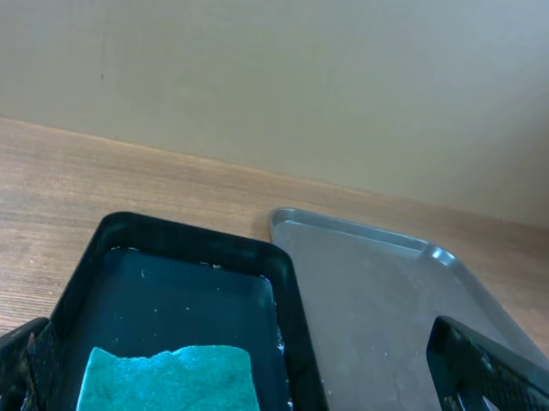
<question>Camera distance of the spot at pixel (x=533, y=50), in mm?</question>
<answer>642 mm</answer>
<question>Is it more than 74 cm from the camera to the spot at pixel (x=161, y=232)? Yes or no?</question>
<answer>No</answer>
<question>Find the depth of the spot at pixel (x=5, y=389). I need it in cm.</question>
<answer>7 cm</answer>
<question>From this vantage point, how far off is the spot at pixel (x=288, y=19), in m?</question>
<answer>0.53 m</answer>
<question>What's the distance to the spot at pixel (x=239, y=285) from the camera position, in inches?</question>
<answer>15 in</answer>
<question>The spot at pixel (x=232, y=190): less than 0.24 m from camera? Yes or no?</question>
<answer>No</answer>
